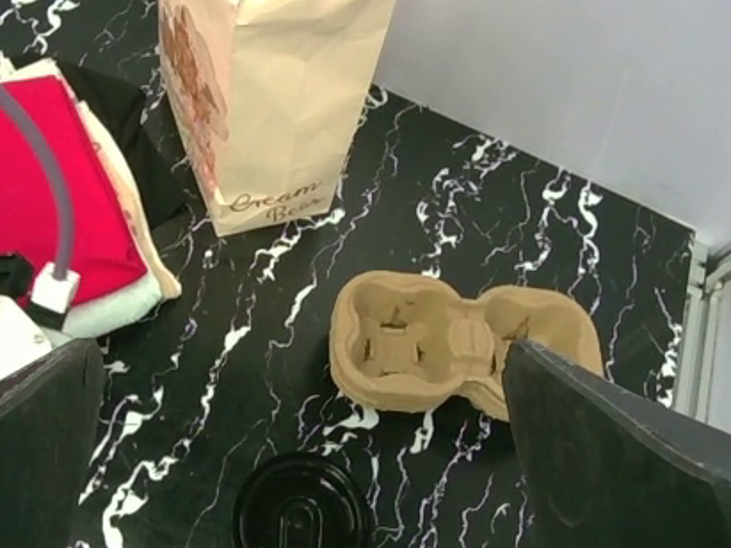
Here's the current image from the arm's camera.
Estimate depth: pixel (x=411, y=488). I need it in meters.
I'd say 0.566 meters.
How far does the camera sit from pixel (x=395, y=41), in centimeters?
Around 72.5 centimeters.
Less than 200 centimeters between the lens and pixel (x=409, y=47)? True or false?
True
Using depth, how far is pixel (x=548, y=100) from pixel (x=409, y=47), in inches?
I get 6.0 inches.
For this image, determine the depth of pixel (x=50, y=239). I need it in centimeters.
About 53.2 centimeters.
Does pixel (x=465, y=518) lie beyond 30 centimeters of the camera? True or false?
True
